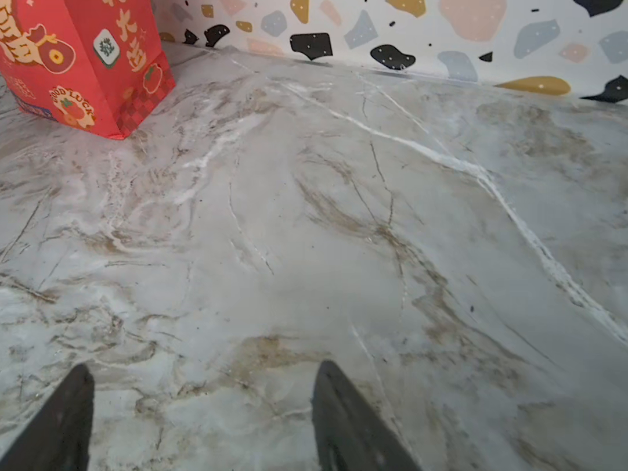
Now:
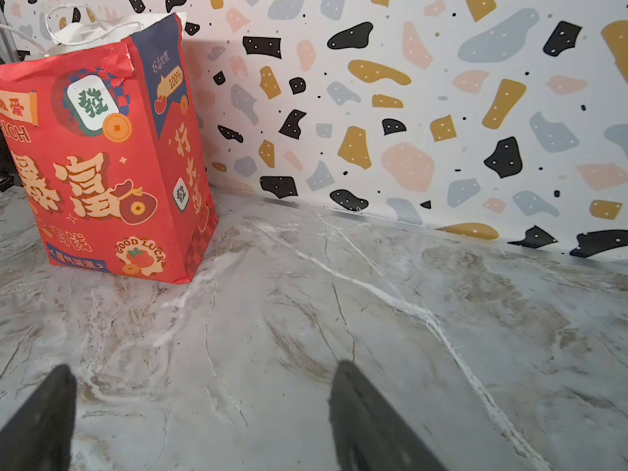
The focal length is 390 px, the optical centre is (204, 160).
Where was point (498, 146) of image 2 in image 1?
out of view
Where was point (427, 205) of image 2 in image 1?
[487, 57]
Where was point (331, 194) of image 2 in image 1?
[372, 52]
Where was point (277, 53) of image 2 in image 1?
out of view
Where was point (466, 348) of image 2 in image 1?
[523, 202]
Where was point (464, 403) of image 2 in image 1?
[515, 255]
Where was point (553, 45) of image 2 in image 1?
out of view
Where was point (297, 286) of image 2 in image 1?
[330, 144]
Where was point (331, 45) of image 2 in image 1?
out of view
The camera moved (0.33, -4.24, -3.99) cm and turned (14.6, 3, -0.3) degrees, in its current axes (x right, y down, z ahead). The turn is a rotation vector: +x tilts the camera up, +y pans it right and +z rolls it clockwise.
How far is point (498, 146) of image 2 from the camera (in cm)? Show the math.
Match in image 1: out of view, so can't triangulate
Depth ≈ 40.6 cm
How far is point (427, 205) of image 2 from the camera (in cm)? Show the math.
Match in image 1: (487, 57)
Lens distortion: small, but non-square pixels can throw off triangulation
Depth ≈ 47.3 cm
